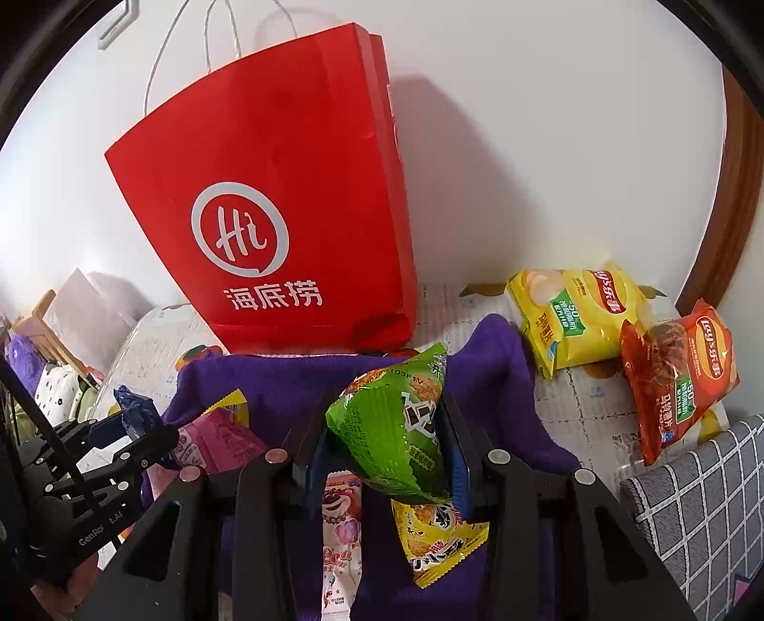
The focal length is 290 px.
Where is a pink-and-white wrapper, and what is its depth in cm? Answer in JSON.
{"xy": [339, 540], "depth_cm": 14.4}
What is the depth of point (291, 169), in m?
0.149
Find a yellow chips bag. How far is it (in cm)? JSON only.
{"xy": [578, 315], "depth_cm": 22.0}
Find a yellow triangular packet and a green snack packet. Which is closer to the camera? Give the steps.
Yellow triangular packet: at (437, 535), depth ~ 13.1 cm
Green snack packet: at (392, 430), depth ~ 8.5 cm
Compare the depths: 8.5 < 13.1
Closer to the camera: green snack packet
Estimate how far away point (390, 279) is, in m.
0.213
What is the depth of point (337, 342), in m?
0.268
